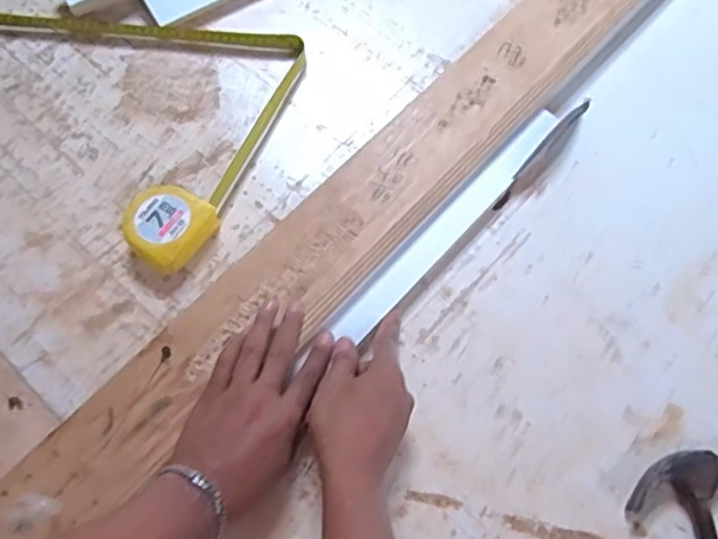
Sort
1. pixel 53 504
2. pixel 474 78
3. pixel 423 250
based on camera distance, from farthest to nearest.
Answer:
pixel 474 78
pixel 423 250
pixel 53 504

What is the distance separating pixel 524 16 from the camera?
28.74 inches

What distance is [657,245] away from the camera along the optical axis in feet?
2.106

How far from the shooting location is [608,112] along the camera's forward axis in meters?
0.702

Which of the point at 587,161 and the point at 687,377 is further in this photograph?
the point at 587,161

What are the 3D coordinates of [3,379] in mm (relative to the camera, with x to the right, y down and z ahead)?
(-314, 96, 601)

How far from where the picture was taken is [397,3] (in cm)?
76.1

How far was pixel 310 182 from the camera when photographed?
67.1 cm

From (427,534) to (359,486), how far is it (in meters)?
0.113

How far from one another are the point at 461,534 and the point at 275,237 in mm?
304

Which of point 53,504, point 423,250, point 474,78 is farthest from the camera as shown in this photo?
point 474,78

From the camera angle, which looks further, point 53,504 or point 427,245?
point 427,245

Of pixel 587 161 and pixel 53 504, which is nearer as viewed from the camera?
pixel 53 504

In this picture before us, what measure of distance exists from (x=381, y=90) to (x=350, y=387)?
0.343 m

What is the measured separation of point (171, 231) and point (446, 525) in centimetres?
35.1

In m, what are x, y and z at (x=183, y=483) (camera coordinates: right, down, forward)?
(-0.127, 0.154, 0.492)

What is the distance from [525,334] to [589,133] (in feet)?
0.779

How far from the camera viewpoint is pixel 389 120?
700 mm

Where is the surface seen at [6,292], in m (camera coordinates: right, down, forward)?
(-0.330, 0.021, 0.631)

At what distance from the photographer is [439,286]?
630 millimetres

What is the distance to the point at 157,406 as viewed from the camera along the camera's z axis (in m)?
0.573

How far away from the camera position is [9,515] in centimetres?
54.1

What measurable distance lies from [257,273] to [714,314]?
0.425 meters
